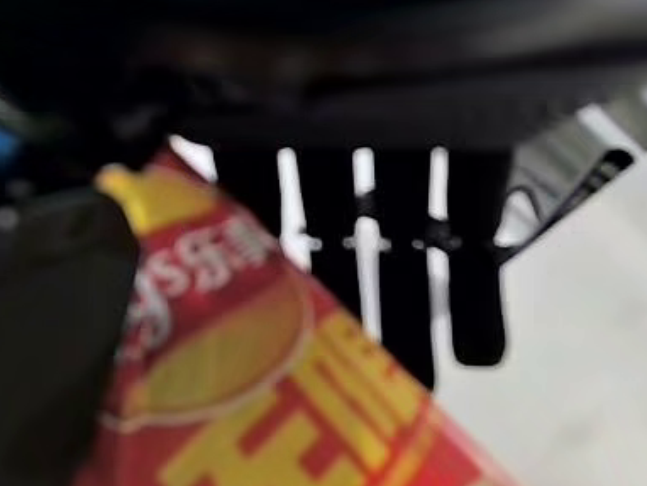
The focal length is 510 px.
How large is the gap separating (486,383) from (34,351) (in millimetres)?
331

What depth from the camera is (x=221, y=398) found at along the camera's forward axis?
0.359 feet

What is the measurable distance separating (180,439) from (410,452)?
0.049 m

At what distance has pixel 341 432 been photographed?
110 millimetres

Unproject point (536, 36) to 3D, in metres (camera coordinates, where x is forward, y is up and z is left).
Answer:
(0.048, 0.020, -0.020)

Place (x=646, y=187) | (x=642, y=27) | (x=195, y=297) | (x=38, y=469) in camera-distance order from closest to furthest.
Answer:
(x=642, y=27) < (x=38, y=469) < (x=195, y=297) < (x=646, y=187)

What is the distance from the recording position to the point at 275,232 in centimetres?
13.7

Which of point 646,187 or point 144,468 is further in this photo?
point 646,187

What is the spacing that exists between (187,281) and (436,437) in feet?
0.224

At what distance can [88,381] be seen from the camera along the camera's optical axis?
0.101m

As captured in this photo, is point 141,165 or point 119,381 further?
point 119,381

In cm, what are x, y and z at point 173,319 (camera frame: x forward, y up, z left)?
(11.8, -1.7, 3.3)

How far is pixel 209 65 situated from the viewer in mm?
58

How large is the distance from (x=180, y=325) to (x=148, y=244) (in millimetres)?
21

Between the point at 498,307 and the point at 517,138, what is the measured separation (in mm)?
60

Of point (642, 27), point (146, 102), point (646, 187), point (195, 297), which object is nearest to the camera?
point (642, 27)

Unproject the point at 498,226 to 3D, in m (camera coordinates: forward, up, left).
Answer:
(0.124, 0.004, -0.044)

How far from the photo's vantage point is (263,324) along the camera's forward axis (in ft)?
0.391

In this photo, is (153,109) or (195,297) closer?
(153,109)

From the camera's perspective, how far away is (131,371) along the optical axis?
0.363 ft

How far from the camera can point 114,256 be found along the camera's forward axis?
0.094 metres

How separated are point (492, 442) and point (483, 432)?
1.8 centimetres

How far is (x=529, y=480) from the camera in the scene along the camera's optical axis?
9.45 inches
